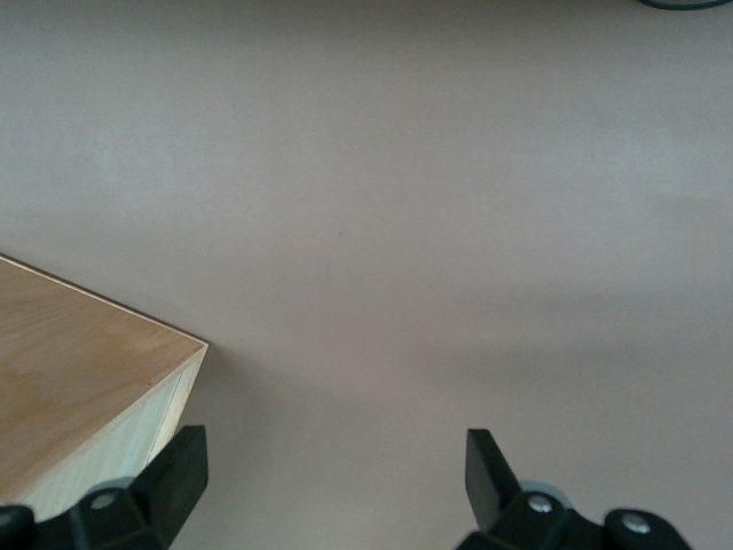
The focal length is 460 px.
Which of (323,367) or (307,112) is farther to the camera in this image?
(323,367)

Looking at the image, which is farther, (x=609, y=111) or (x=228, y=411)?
(x=228, y=411)

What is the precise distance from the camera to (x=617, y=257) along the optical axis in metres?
0.568

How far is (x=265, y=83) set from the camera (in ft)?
1.766

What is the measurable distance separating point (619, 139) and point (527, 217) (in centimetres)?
13.7

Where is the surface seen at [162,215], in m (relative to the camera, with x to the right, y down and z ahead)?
(-0.265, -0.070, 0.573)

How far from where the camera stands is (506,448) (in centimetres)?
66.1

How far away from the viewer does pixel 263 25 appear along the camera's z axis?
52.6cm

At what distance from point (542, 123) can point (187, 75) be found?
42.3cm

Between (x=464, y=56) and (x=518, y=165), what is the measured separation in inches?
5.53

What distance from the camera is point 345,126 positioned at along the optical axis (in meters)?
0.545

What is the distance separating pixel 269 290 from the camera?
587 millimetres

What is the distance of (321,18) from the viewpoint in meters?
0.522

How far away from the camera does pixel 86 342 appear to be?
0.516 m

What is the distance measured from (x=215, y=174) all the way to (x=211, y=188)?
1.8 cm

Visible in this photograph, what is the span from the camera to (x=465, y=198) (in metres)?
0.558

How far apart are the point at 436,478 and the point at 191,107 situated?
0.579m

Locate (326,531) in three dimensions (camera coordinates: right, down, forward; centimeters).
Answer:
(-6.7, 37.2, 65.4)

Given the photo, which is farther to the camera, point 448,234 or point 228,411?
point 228,411

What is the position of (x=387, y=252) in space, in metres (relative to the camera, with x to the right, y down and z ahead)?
(0.018, -0.024, 0.574)

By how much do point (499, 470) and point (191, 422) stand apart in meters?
0.646
